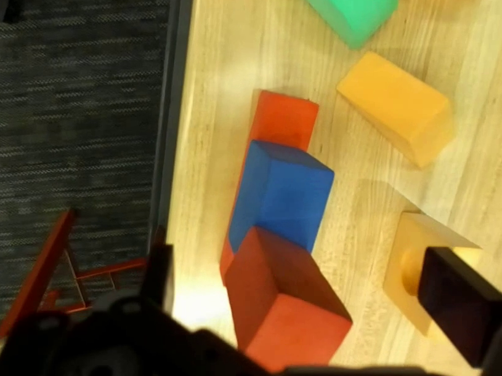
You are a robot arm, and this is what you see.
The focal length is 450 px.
Comparing the yellow wedge with the orange block, the object at greater depth is the yellow wedge.
Along its longest axis, the yellow wedge measures 96 mm.
